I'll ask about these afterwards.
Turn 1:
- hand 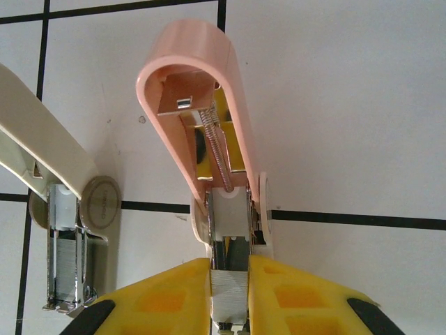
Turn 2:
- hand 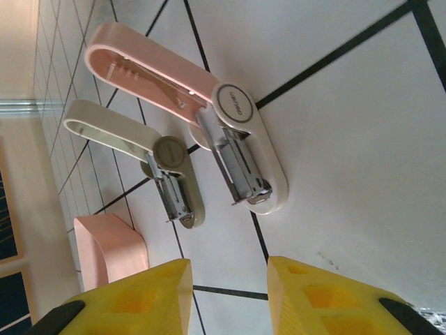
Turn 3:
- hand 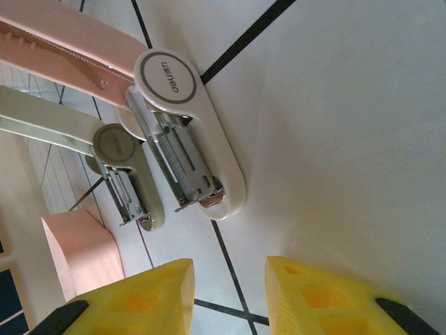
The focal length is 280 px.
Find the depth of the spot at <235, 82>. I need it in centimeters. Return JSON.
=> {"value_cm": 9.4}
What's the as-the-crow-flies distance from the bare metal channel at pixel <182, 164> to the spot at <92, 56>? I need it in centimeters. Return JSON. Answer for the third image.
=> {"value_cm": 4.7}
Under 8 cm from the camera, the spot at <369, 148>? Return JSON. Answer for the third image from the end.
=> {"value": false}
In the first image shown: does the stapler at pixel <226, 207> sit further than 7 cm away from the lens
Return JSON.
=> {"value": true}
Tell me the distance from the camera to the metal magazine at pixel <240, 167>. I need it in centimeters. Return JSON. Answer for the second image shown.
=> {"value_cm": 13.1}
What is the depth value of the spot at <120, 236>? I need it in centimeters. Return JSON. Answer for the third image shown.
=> {"value_cm": 24.7}
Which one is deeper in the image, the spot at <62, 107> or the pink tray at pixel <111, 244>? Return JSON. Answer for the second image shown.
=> {"value": "spot at <62, 107>"}
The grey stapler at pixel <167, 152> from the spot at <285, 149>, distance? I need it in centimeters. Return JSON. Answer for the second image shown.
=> {"value_cm": 8.7}
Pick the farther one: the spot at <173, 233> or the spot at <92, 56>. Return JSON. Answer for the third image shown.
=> {"value": "spot at <173, 233>"}
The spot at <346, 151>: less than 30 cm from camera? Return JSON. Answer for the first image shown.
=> {"value": true}
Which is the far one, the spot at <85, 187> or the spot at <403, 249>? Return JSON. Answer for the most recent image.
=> {"value": "spot at <85, 187>"}
